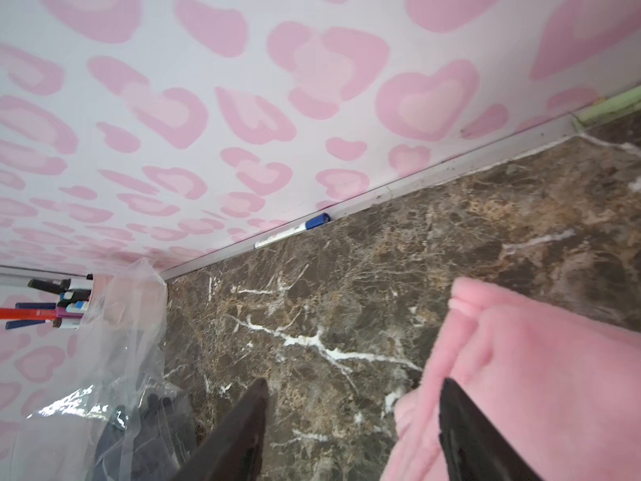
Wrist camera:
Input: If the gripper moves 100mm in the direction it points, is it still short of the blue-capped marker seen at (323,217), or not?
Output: Yep.
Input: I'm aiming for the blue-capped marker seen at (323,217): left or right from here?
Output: Left.
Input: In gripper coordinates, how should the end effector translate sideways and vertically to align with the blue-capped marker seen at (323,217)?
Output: 36mm left; 35mm down.
